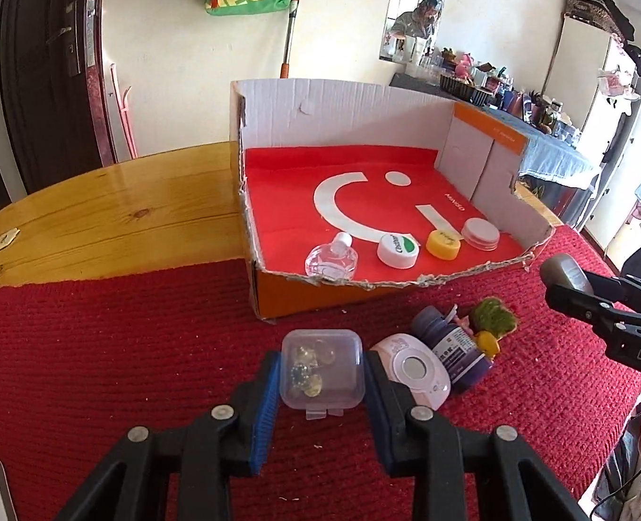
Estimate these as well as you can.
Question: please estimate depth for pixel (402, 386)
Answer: About 87 mm.

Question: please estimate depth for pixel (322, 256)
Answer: About 200 mm.

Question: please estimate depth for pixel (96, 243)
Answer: About 222 mm.

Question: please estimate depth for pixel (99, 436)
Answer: About 106 mm.

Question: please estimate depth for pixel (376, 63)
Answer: About 1143 mm.

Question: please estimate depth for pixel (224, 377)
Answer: About 149 mm.

